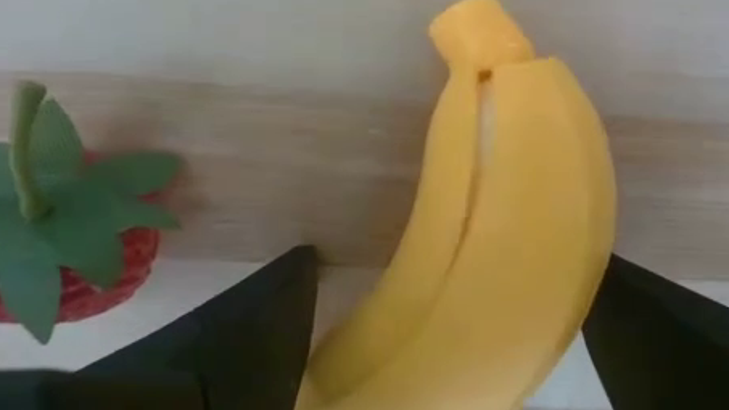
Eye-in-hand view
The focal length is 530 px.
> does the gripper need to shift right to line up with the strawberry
Nope
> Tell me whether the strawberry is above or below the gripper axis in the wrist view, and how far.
Up 2.1 centimetres
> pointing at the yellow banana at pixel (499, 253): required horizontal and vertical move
Right 0.4 centimetres, up 1.8 centimetres
